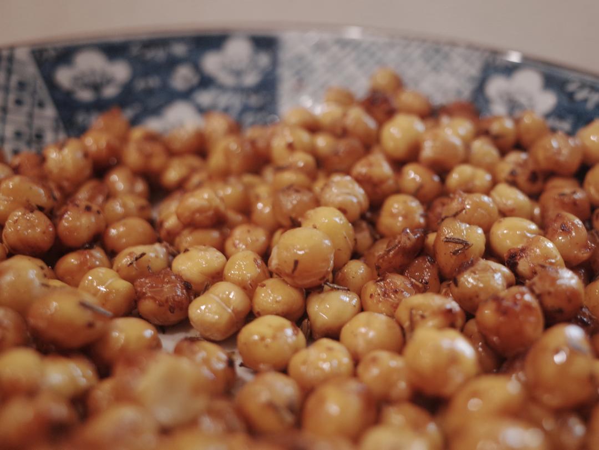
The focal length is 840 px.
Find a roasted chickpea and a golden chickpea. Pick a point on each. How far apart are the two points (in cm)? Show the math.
Roasted chickpea: at (67, 318), depth ≈ 11.8 cm
Golden chickpea: at (561, 368), depth ≈ 11.0 cm
Offset in the image plane ≈ 6.7 cm
Depth offset = 11.8 - 11.0 = 0.8 cm
Distance = √(offset in the image plane² + depth offset²) = √(6.7² + 0.8²) = 6.7 cm
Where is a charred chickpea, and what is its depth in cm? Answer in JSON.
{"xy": [440, 361], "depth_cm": 11.3}
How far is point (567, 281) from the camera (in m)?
0.124
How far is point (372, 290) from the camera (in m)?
0.134
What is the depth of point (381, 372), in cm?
11.8
